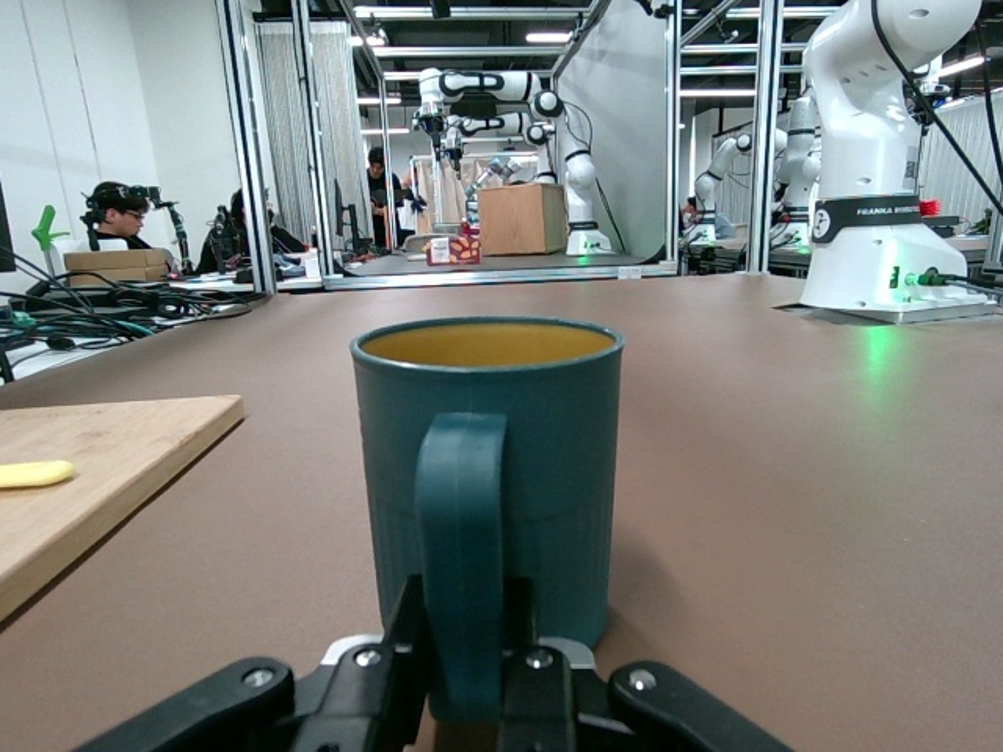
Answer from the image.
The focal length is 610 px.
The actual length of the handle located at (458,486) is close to 6.8 centimetres.
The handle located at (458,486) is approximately 1.7 centimetres in width.
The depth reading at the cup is 14.6 centimetres.
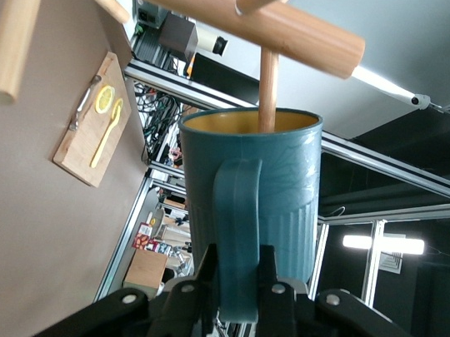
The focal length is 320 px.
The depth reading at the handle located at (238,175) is 12.5 centimetres.
